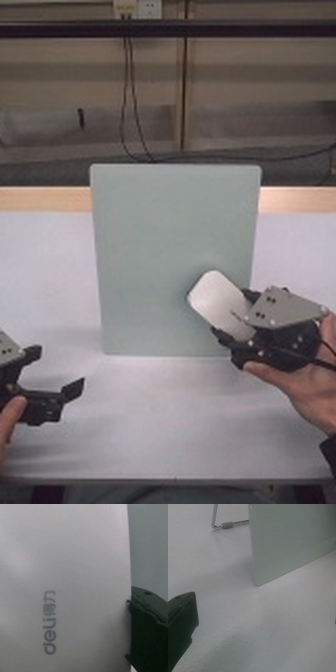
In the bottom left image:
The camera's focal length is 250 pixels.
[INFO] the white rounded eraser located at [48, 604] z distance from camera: 86 mm
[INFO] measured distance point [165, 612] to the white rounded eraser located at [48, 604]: 36 mm
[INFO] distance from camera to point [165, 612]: 84 mm
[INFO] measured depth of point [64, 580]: 88 mm
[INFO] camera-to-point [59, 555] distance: 89 mm
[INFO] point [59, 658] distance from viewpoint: 86 mm
